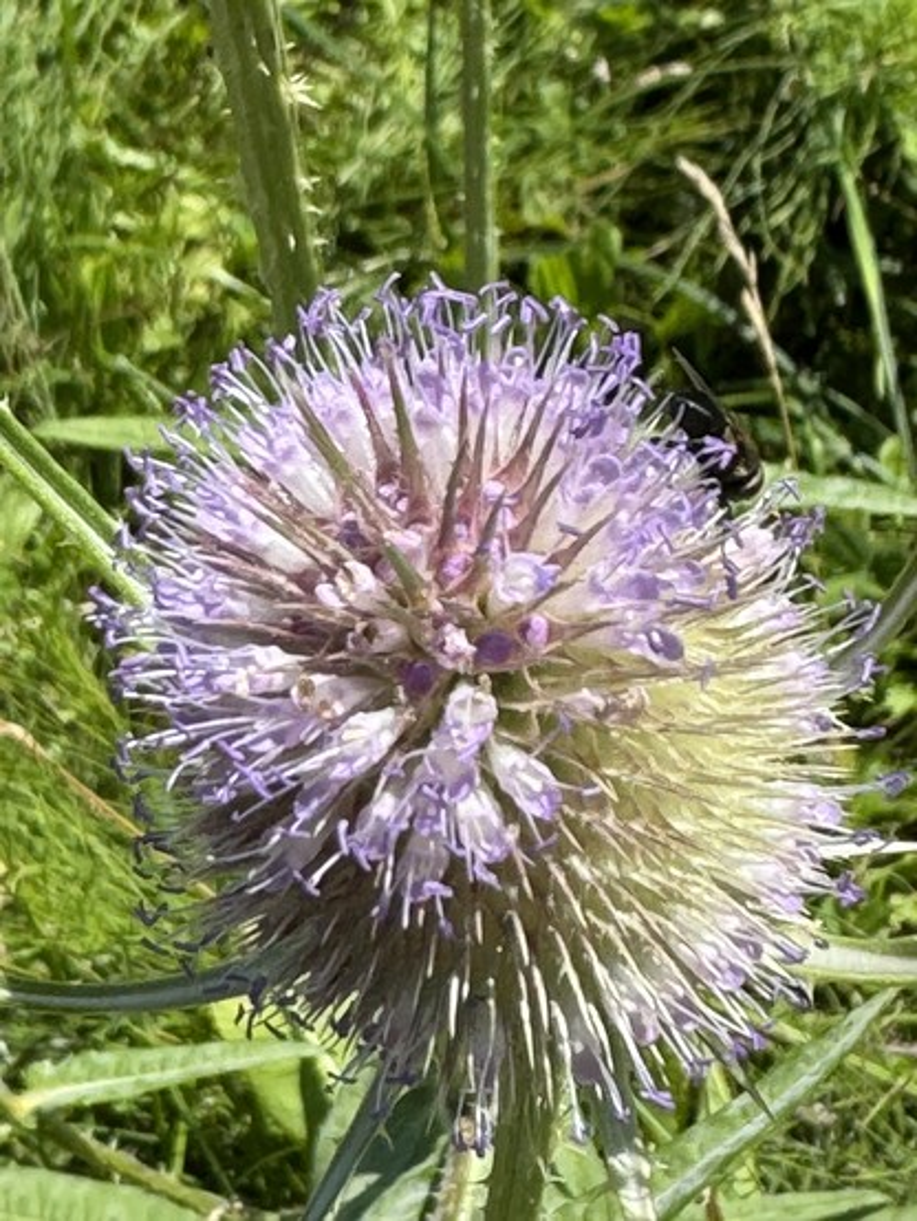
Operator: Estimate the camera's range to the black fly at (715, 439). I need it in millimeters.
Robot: 164
